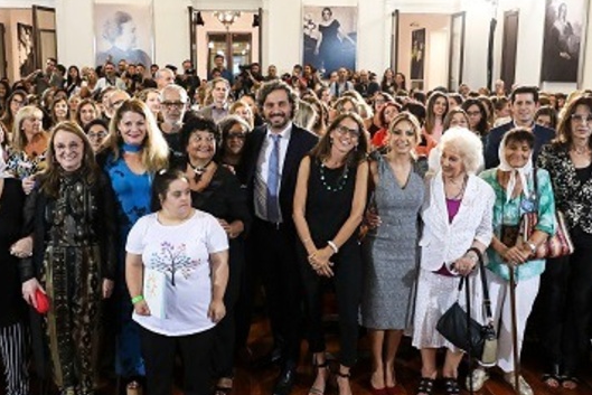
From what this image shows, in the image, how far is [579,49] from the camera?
1008 centimetres

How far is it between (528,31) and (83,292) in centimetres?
1182

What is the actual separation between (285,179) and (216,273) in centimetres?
77

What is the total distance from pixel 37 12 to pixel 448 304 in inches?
492

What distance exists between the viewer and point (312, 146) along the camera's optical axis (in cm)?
350

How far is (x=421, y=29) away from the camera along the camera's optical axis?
1539 centimetres

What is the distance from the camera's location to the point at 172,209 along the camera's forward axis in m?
2.81

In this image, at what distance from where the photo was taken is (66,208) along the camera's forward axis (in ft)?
9.73

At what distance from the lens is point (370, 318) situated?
11.4ft

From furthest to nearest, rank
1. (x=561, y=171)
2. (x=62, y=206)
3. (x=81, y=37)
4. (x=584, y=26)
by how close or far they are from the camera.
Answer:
(x=81, y=37) → (x=584, y=26) → (x=561, y=171) → (x=62, y=206)

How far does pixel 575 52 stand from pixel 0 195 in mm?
10392

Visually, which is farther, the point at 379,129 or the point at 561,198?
the point at 379,129

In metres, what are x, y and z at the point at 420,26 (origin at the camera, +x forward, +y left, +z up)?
(15.74, -3.65, 5.07)

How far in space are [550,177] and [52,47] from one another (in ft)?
44.7

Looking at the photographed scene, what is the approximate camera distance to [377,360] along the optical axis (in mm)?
3624

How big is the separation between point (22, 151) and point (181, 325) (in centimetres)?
236

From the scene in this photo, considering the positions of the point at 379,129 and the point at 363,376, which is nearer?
the point at 363,376

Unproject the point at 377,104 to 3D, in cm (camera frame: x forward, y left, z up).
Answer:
(728, -110, 126)

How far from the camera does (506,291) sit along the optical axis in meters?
3.52

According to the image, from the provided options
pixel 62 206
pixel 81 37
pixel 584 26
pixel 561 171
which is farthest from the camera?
pixel 81 37

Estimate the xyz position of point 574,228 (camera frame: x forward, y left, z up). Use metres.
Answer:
(3.53, -1.77, -0.19)

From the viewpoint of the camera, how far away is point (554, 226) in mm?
3356

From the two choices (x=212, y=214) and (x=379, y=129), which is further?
(x=379, y=129)
